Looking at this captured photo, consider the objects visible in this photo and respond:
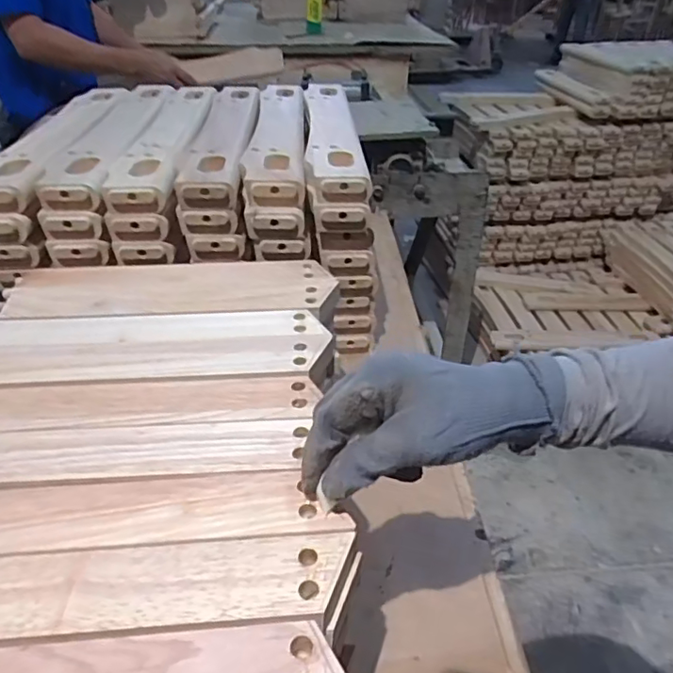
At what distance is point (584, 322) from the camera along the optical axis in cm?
173.8

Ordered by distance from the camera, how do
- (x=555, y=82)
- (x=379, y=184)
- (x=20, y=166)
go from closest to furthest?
(x=20, y=166) < (x=379, y=184) < (x=555, y=82)

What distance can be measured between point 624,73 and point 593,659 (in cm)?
162.7

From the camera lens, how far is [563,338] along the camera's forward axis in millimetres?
1653

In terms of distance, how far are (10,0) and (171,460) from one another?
55.88 inches

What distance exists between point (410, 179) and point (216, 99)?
1.525ft

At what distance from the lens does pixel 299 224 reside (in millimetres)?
623

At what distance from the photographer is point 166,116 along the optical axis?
87.0cm

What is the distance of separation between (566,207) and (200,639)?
195.3cm

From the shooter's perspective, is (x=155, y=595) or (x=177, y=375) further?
(x=177, y=375)

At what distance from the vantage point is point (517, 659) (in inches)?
17.33

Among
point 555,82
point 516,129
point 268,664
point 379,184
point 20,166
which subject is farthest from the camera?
point 555,82

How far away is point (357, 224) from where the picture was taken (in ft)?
2.10

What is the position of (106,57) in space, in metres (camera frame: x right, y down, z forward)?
(-0.556, -0.674, 1.376)

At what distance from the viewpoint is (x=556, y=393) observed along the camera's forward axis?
30.5 cm

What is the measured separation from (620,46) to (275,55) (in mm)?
1171

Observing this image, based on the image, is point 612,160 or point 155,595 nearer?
point 155,595

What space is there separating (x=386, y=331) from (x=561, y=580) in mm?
931

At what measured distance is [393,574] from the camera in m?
0.49

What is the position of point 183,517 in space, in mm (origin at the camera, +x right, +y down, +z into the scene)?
(-84, 99, 311)

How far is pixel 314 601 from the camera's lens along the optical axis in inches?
10.77

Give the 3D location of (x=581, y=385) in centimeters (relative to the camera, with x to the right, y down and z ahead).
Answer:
(13.5, 2.7, 31.4)

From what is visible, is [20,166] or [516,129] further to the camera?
[516,129]
